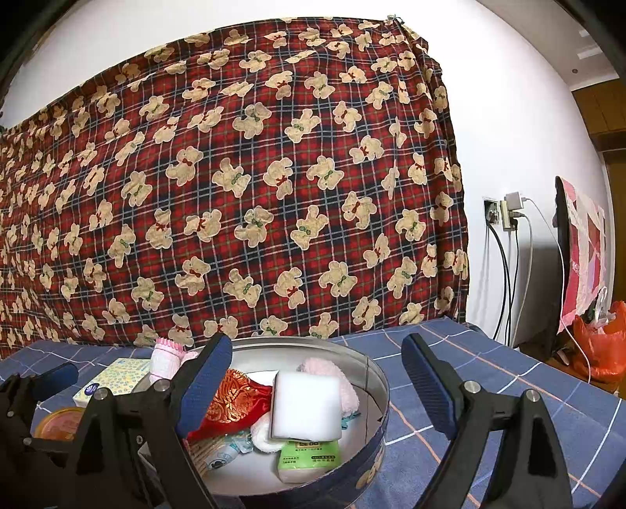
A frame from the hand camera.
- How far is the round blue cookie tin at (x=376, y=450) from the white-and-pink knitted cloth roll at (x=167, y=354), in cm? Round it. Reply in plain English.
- About 17 centimeters, straight-line.
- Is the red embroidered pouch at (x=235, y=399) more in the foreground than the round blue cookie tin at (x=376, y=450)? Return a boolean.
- false
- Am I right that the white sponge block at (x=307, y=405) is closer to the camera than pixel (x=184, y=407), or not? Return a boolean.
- false
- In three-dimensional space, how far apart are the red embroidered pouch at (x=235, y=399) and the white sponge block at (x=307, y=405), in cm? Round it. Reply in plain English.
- About 6 centimeters apart.
